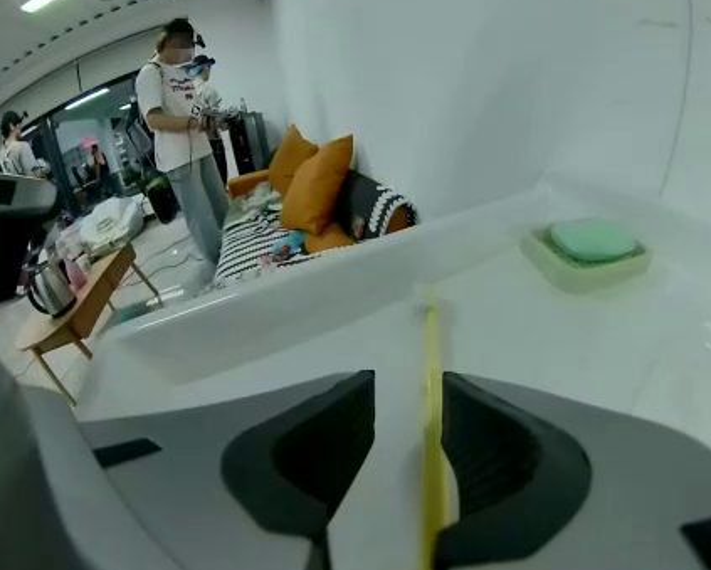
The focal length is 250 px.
Query: How far does the camera sit from the spot at pixel (568, 377)? Tell me briefly.
Result: I'd estimate 11.1cm.
Query: The spot at pixel (587, 46) is how far from the camera? Tell me briefly.
Result: 13.2cm from the camera.
Query: Camera-to-spot at pixel (256, 246) range? Tell me briefly.
Result: About 115.7cm from the camera.
Query: For the log: distance between the spot at pixel (627, 347) and the spot at pixel (394, 200)? Tell me briefly.
Result: My estimate is 63.6cm.
Query: Tell me the distance between the spot at pixel (568, 377) and the spot at pixel (185, 242). Tell me briefly.
Result: Approximately 298.9cm.
Query: Is the spot at pixel (185, 242) more in the foreground than the spot at pixel (394, 200)?
Result: nope
Query: Guess how far the spot at pixel (436, 121) is from the lens. Tell me briefly.
Result: Depth: 44.0cm.
Query: Find the distance between the spot at pixel (627, 347) and the camera. Tell me briefly.
Result: Roughly 10.9cm.
